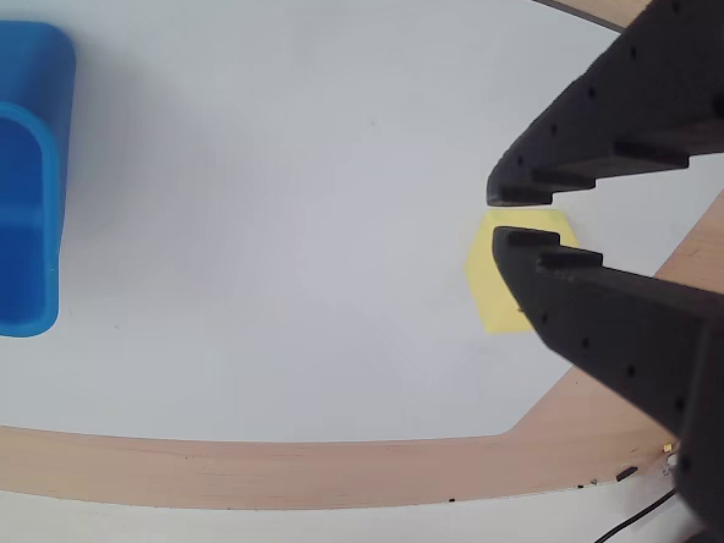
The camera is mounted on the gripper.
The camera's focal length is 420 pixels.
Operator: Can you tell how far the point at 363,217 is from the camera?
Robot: around 264 millimetres
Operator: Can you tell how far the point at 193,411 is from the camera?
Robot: around 329 millimetres
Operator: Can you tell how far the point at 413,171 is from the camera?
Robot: around 253 millimetres
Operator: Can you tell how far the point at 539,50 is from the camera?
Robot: around 228 millimetres
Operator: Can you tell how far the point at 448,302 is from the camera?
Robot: around 311 millimetres
